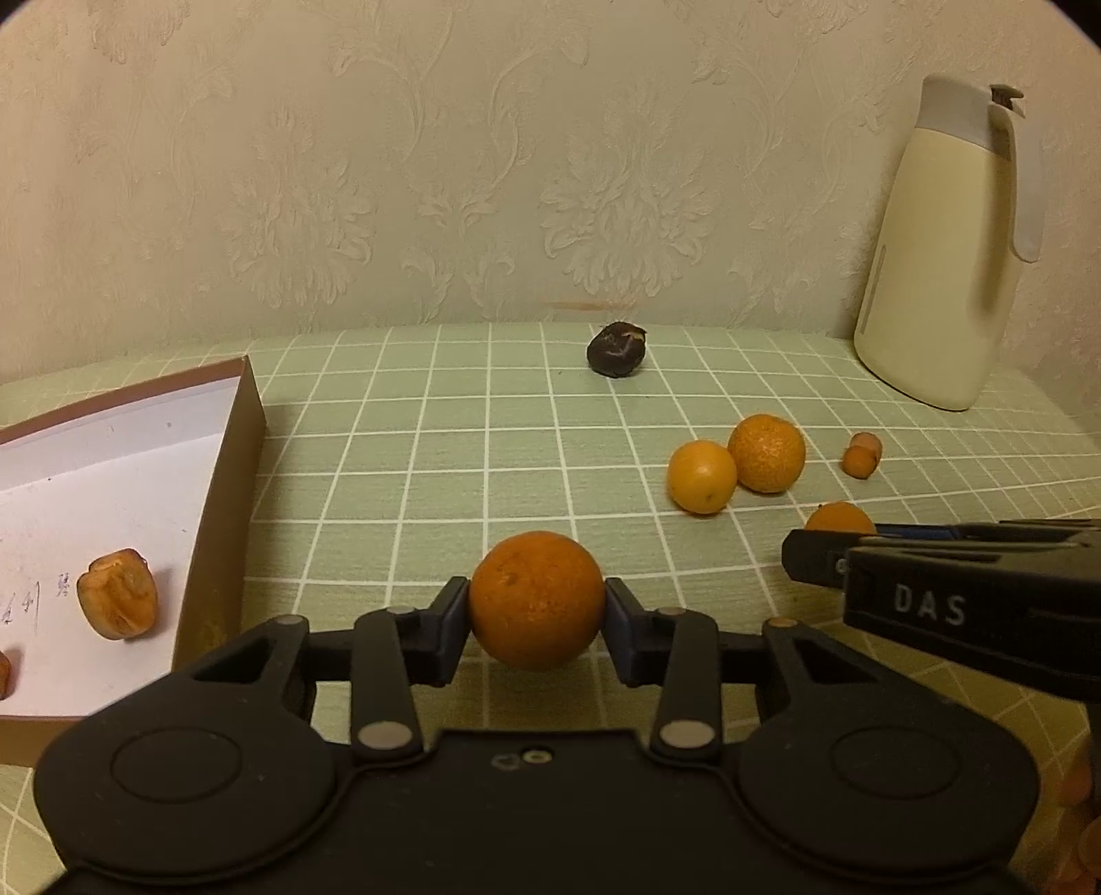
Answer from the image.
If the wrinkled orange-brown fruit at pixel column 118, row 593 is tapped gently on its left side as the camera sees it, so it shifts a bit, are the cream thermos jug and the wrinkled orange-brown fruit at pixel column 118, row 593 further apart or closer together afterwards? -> closer together
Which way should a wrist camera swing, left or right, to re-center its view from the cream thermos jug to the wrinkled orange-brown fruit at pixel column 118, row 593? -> left
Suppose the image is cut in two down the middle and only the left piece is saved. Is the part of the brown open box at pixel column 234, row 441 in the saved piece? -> yes
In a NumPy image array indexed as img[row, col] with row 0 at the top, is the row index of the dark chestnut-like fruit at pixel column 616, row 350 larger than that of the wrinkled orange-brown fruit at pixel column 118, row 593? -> no
